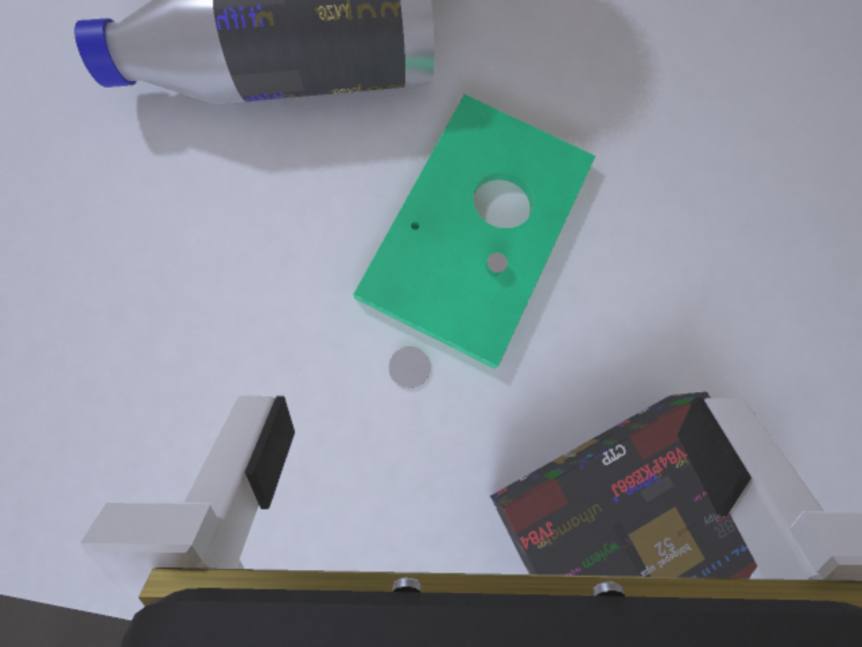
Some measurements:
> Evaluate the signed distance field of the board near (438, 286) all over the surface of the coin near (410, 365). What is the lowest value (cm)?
0.9
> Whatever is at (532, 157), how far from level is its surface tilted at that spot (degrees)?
0
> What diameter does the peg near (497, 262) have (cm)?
1.0
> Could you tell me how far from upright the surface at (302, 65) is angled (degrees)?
21
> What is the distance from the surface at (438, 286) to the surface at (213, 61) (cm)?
15.4
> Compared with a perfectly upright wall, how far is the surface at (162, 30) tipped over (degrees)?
56
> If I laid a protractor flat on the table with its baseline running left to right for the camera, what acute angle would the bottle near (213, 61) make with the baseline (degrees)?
8
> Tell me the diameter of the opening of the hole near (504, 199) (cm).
3.4
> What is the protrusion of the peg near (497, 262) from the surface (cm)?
0.7
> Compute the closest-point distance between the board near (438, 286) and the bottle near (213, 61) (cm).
1.9
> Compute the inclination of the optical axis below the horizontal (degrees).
78
